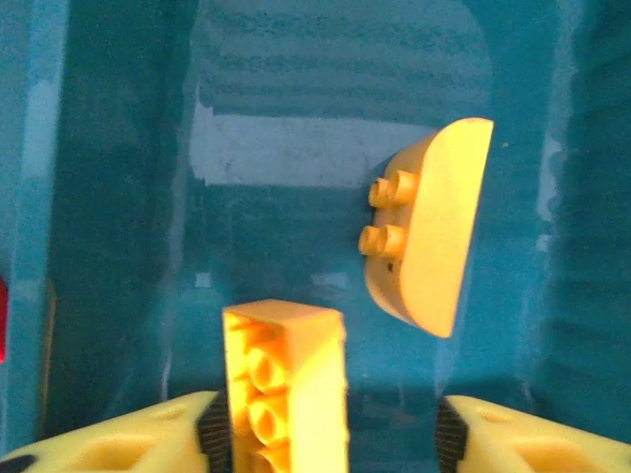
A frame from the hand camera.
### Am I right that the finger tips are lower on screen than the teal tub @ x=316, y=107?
yes

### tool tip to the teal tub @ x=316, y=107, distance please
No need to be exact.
about 10 cm

